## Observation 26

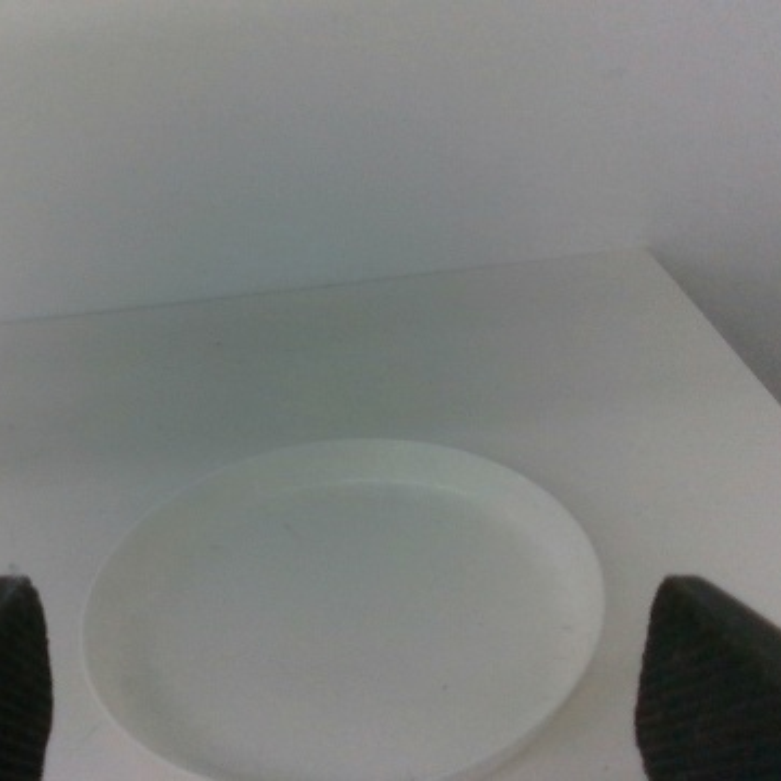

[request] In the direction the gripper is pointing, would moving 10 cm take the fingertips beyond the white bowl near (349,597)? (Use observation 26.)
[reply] no
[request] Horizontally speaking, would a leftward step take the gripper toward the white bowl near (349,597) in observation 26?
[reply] no
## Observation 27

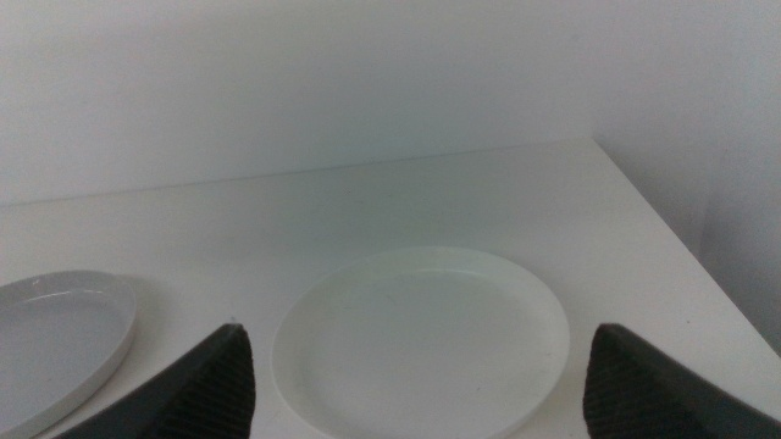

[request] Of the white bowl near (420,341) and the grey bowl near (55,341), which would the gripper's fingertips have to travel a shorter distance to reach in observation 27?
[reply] the white bowl
